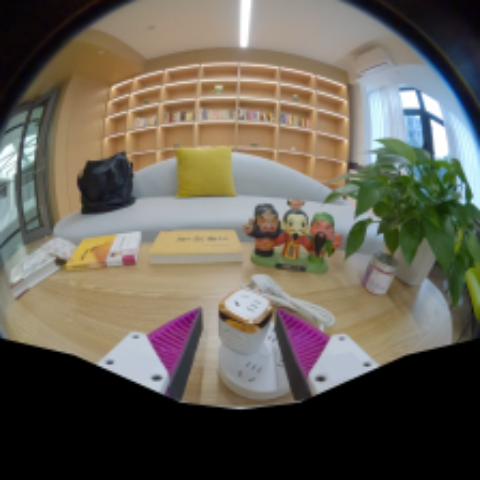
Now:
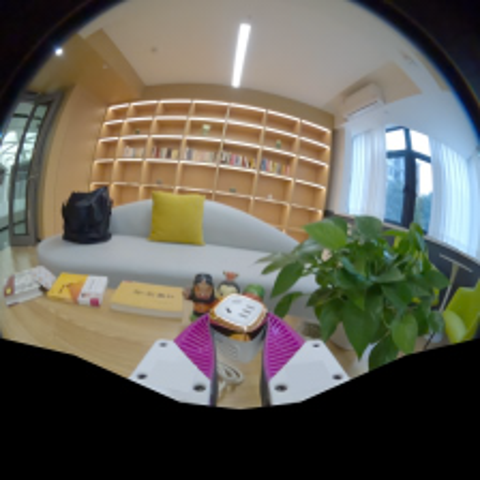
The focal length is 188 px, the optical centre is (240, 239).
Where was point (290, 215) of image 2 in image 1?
[315, 166]
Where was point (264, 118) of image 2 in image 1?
[278, 75]
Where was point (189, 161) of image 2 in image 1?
[206, 121]
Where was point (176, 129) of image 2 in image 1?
[187, 93]
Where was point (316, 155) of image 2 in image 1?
[334, 108]
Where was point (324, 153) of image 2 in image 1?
[342, 106]
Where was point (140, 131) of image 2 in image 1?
[149, 101]
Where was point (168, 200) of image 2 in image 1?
[193, 154]
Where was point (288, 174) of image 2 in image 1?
[308, 127]
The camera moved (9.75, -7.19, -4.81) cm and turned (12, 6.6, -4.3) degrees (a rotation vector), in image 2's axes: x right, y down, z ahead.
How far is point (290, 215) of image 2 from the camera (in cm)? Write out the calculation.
Match in image 1: (315, 166)
Lens distortion: too large to triangulate
Estimated depth ≈ 288.4 cm
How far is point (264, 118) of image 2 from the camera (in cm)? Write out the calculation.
Match in image 1: (278, 75)
Lens distortion: too large to triangulate
Estimated depth ≈ 236.3 cm
